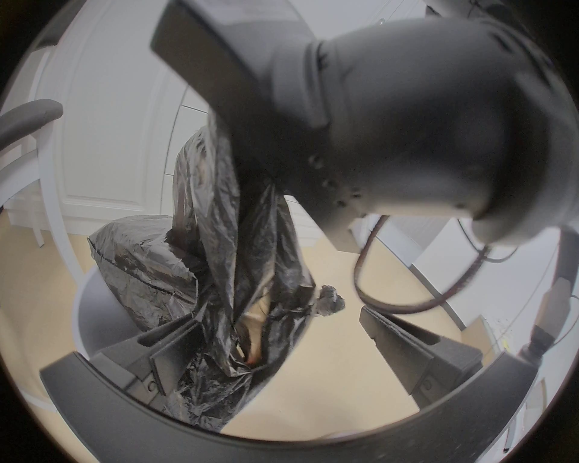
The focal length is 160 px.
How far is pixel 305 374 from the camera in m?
0.349

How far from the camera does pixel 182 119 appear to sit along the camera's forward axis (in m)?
0.276

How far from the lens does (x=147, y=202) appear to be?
0.354 metres

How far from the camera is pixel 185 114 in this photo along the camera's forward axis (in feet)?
0.895

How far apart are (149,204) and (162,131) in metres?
0.213

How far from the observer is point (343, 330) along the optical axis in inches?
21.45

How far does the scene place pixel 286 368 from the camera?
342 mm

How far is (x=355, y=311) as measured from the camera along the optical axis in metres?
0.664

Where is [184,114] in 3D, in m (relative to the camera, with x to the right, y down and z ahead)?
(-0.248, -0.279, 0.271)

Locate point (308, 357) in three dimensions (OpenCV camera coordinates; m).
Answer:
(0.058, 0.387, 0.397)

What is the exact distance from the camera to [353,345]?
0.497m

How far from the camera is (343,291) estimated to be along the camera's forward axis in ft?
2.451

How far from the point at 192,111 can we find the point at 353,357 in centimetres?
90.2

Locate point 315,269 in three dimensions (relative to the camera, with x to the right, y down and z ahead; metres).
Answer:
(0.135, 0.194, 0.785)
